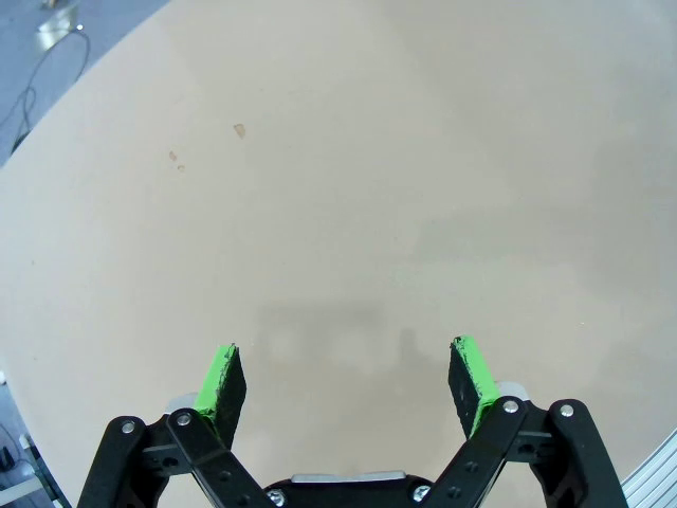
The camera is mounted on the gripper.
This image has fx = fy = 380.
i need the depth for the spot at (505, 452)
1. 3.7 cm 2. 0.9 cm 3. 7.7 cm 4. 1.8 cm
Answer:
3.
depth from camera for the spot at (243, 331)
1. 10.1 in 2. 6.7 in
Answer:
1.
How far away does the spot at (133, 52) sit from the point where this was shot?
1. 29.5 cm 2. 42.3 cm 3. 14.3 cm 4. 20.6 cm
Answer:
1.
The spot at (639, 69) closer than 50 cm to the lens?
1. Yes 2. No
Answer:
1.
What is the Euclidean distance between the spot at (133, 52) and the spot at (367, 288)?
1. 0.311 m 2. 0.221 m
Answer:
1.
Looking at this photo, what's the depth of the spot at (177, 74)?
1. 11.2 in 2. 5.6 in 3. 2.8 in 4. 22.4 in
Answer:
1.
